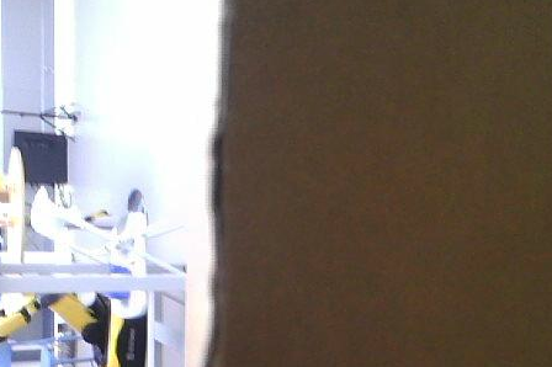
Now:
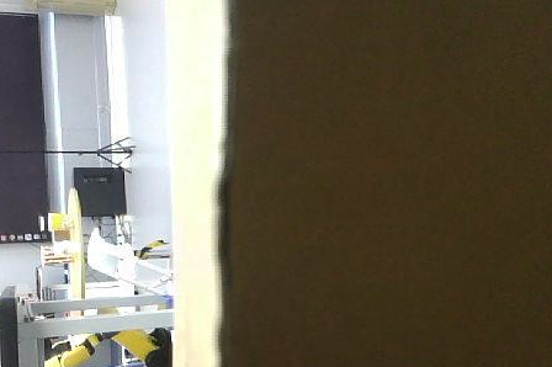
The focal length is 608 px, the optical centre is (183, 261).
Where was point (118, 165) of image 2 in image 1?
[61, 131]
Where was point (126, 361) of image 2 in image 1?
[58, 335]
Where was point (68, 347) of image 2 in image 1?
[3, 314]
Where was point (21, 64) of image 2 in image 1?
out of view
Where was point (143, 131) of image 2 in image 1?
[89, 98]
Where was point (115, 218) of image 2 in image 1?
[54, 186]
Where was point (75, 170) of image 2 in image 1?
[16, 133]
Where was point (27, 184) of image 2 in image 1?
out of view
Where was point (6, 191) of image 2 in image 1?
out of view
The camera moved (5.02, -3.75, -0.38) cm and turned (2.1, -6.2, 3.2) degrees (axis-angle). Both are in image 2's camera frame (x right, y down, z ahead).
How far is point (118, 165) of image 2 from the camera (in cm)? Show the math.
In image 1: (61, 131)
Lens distortion: small
With the camera's turn undone = (61, 131) rotated by (-2.1, 6.2, -3.2) degrees = (123, 161)
Parallax in x = 123 − 118 = 5 px, too small to triangulate
Estimated depth ≈ 604.3 cm
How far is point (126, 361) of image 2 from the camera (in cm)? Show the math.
In image 1: (58, 335)
Lens distortion: small
With the camera's turn undone = (58, 335) rotated by (-2.1, 6.2, -3.2) degrees = (130, 361)
Parallax in x = 130 − 126 = 4 px, too small to triangulate
Estimated depth ≈ 547.5 cm
